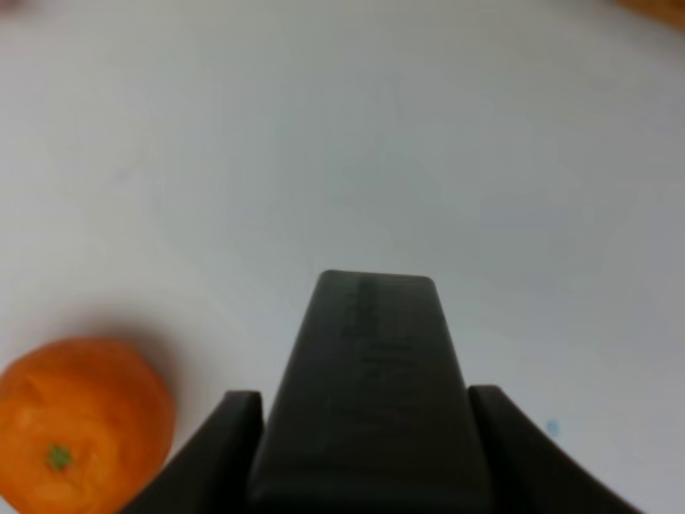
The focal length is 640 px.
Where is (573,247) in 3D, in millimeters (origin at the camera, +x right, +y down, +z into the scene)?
(100, -6, 278)

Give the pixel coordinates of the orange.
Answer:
(80, 423)

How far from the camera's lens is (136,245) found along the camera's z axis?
0.269 meters

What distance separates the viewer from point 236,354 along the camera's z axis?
0.916 feet

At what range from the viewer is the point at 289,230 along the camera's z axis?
27.0cm

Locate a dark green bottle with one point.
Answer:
(370, 353)

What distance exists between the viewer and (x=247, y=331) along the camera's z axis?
27.7 centimetres

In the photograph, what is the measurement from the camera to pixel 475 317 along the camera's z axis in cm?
28.1

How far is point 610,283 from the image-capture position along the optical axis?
282 millimetres

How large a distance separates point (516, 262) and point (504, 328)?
2.9 cm

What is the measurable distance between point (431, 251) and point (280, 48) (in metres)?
0.103

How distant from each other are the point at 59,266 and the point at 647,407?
263 mm

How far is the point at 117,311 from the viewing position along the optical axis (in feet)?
0.897

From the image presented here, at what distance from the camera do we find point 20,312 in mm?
272

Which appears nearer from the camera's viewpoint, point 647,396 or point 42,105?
point 42,105

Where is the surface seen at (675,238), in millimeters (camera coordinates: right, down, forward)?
(144, -11, 280)

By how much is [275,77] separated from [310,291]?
8.9 cm
